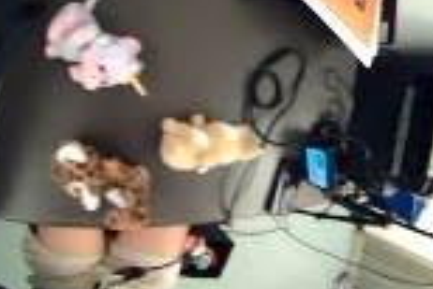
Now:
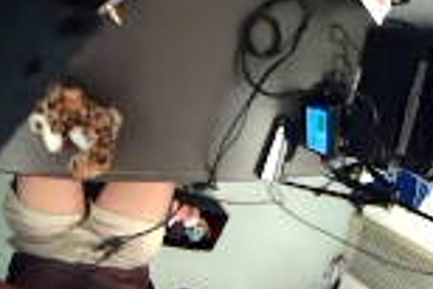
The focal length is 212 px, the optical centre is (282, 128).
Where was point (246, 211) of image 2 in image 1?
[253, 240]
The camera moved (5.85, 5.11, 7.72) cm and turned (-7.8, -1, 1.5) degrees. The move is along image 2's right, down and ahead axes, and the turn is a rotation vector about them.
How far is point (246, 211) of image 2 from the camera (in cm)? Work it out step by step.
Same point in image 1: (253, 240)
Lens distortion: too large to triangulate
Depth ≈ 155.5 cm
